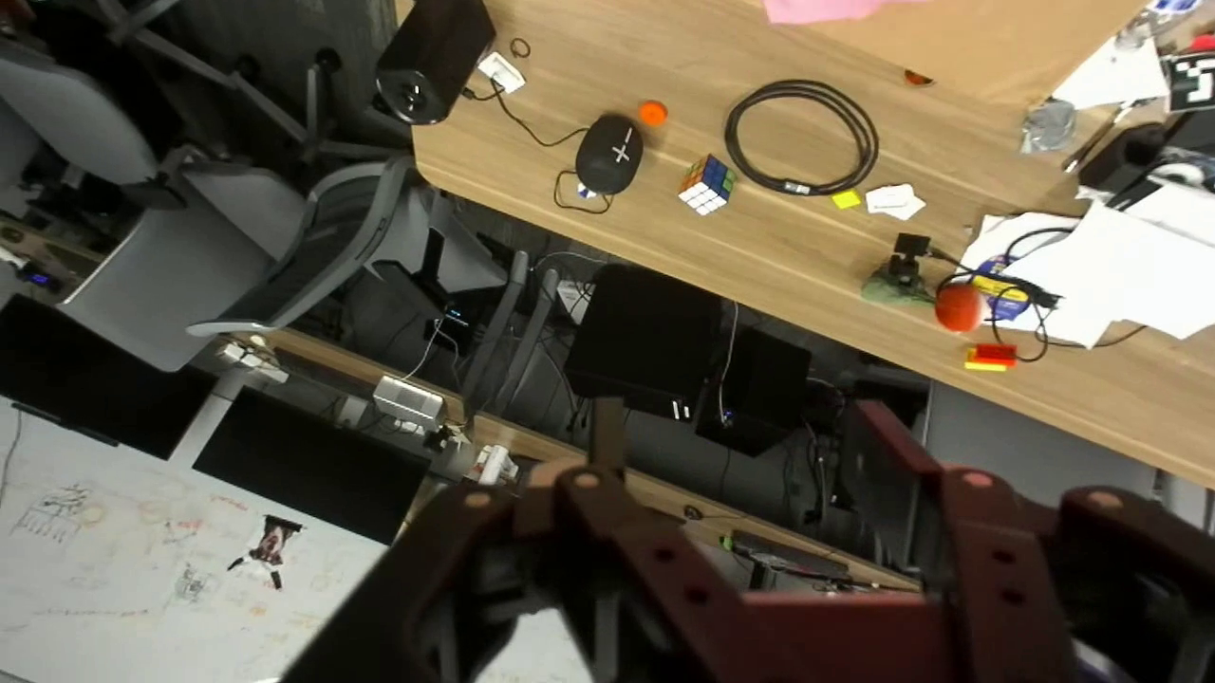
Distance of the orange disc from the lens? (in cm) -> 103.6
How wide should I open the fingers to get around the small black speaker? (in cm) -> 9.5
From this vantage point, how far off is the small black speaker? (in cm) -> 103.5
